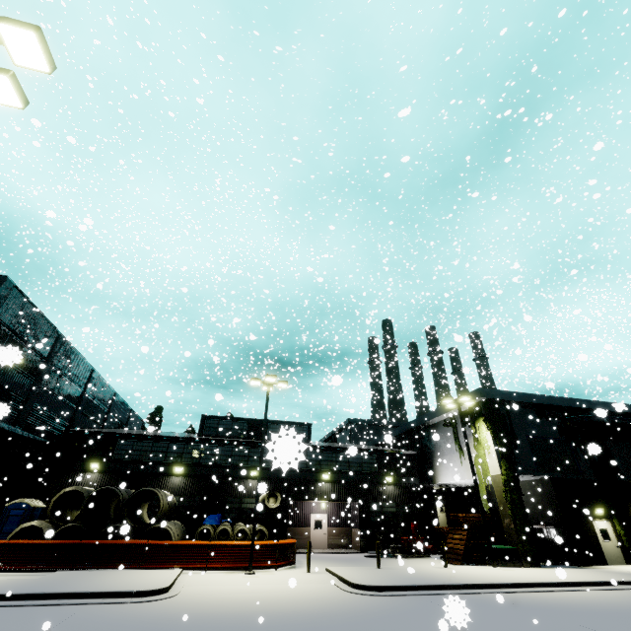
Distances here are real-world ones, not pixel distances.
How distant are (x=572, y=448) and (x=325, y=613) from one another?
78.1 ft

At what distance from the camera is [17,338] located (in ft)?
72.6

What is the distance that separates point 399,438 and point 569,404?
16.8 meters

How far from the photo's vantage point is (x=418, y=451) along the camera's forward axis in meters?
31.0

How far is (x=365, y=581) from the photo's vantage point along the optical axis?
13.8 m

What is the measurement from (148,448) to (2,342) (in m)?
12.4

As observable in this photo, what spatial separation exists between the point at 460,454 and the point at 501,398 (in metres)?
5.89

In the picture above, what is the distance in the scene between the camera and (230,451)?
1057 inches

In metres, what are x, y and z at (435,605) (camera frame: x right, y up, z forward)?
(4.30, -10.43, 11.34)

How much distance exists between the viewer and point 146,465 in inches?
977

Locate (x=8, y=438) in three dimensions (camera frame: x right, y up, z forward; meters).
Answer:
(-20.21, -8.08, 20.77)

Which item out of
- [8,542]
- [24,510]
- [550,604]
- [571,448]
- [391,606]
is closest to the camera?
[391,606]

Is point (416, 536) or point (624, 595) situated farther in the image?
point (416, 536)

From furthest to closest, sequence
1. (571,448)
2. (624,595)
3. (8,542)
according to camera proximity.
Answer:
(571,448)
(8,542)
(624,595)

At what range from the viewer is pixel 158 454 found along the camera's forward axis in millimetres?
25531

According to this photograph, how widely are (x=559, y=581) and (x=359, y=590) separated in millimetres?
9646

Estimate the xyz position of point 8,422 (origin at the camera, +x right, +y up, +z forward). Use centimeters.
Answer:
(-2184, -761, 2244)

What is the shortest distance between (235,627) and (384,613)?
4.84 meters

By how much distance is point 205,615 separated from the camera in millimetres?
9688

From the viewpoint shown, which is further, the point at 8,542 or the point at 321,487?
the point at 321,487

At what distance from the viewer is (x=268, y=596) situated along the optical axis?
11984mm

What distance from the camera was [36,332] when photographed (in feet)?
79.0

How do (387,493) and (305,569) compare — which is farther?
(387,493)
